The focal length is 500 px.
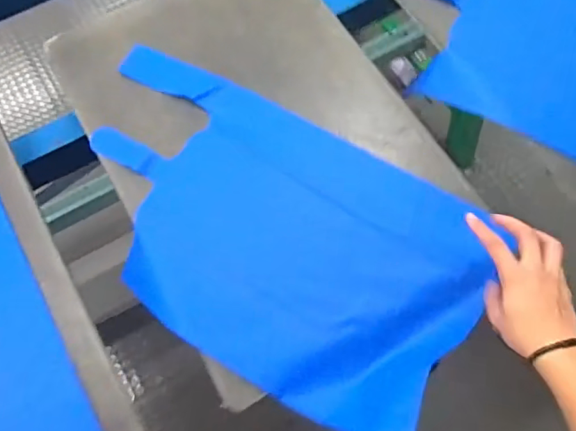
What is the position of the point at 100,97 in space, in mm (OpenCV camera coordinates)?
(-264, -166, 702)

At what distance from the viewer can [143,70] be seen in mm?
720

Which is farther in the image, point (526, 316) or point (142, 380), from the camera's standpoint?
point (142, 380)

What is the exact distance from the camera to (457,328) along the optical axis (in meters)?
0.581

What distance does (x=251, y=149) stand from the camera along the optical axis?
0.687m

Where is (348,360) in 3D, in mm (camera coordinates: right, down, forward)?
(71, 170, 583)

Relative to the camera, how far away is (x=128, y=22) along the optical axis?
755mm

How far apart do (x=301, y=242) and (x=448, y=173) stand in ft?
0.725

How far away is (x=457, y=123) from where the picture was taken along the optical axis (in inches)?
61.25

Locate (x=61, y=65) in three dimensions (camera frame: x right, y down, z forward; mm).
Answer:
(-342, -226, 751)

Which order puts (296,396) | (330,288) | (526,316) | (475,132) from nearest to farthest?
1. (526,316)
2. (296,396)
3. (330,288)
4. (475,132)

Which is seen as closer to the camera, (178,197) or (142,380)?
(178,197)

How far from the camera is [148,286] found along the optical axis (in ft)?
2.093

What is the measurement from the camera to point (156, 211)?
2.170ft

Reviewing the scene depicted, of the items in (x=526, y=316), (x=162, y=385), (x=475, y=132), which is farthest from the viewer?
(x=475, y=132)

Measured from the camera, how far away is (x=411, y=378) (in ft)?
1.813

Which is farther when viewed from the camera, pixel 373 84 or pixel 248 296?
pixel 373 84

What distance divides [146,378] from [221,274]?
0.885m

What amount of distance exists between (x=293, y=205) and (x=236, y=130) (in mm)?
134

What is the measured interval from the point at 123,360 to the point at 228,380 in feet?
3.077

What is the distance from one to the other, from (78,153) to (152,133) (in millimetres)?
184

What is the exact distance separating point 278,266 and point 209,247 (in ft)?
0.312

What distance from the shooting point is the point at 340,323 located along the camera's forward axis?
607mm
